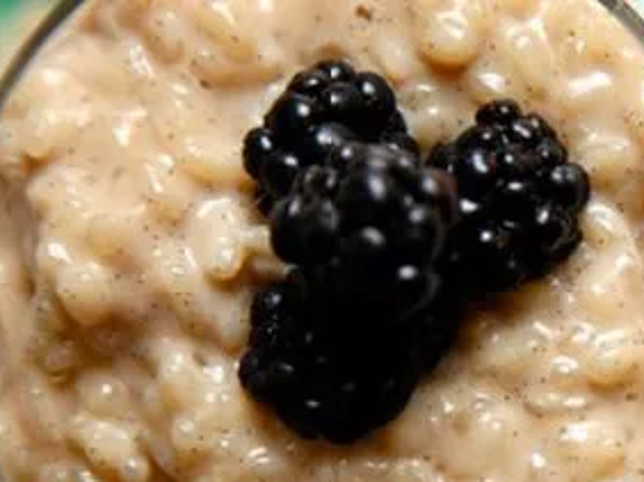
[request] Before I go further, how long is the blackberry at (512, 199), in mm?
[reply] 24
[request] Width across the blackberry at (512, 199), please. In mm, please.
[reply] 16
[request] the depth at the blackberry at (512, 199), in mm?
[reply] 313
